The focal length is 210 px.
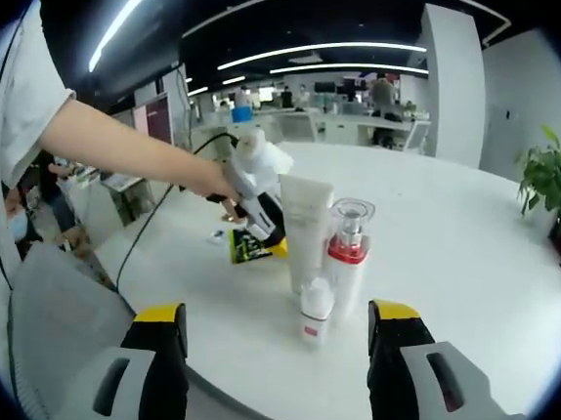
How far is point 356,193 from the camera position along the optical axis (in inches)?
22.31

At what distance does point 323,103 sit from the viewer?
4.610 metres

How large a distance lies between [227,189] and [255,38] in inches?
182.17

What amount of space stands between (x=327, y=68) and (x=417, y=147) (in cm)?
378.4

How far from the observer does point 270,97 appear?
4.742 metres

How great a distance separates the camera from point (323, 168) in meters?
0.773

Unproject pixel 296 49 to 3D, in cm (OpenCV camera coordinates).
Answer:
(38.8, -370.0, 370.0)

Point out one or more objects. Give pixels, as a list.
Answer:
- potted plant [552, 179]

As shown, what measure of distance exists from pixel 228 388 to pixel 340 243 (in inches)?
8.39

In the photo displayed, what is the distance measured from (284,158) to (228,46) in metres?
4.840

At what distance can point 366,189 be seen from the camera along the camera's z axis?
588mm

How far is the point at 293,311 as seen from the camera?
0.882ft

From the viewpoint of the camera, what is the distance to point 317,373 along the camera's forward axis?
0.599 feet

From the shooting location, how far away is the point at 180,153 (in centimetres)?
26.4

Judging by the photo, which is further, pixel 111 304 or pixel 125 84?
pixel 125 84

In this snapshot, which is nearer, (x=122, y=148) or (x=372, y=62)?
(x=122, y=148)

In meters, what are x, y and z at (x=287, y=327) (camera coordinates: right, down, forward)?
(0.010, 0.158, 0.246)

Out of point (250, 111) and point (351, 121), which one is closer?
point (351, 121)
